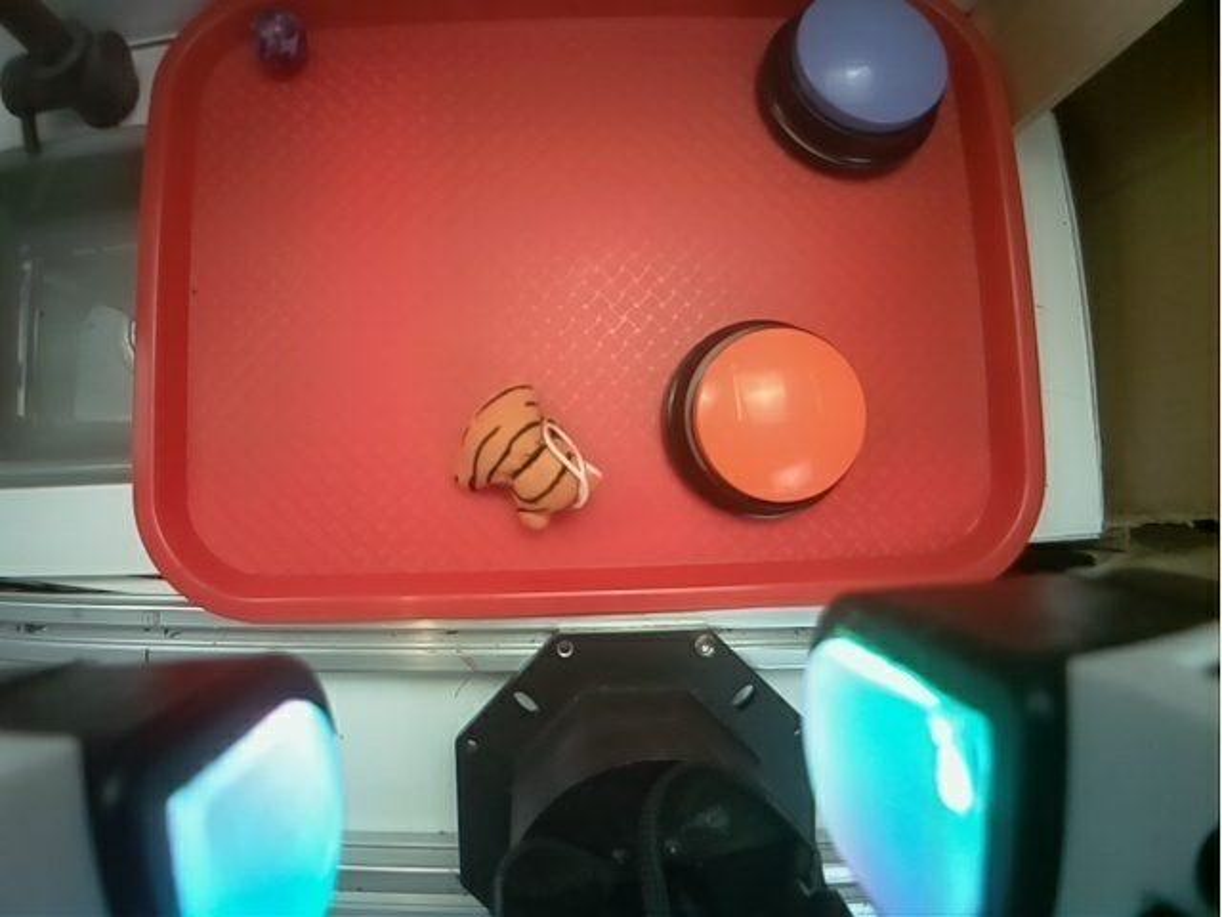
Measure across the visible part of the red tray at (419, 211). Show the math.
Physical size ≈ 41.0 cm
Edges: (138, 311), (1032, 311)
Apparent size = 1032 − 138 = 894 px
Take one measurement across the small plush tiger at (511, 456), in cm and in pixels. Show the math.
Physical size ≈ 5.2 cm
Edges: (477, 413), (558, 513)
Apparent size = √((558 − 477)² + (513 − 413)²) = 129 px
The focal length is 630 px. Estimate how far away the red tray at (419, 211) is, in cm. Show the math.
Depth = focal length × physical size / apparent size = 630 × 41.0 / 894 = 28.9 cm
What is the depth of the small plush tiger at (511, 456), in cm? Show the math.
Depth = focal length × physical size / apparent size = 630 × 5.2 / 129 = 25.4 cm
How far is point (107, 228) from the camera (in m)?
0.28
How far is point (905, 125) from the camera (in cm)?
27.3
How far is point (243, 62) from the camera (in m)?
0.29
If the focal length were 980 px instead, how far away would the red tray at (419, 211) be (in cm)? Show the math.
Depth = focal length × physical size / apparent size = 980 × 41.0 / 894 = 44.9 cm
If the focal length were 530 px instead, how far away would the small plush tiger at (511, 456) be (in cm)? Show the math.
Depth = focal length × physical size / apparent size = 530 × 5.2 / 129 = 21.4 cm
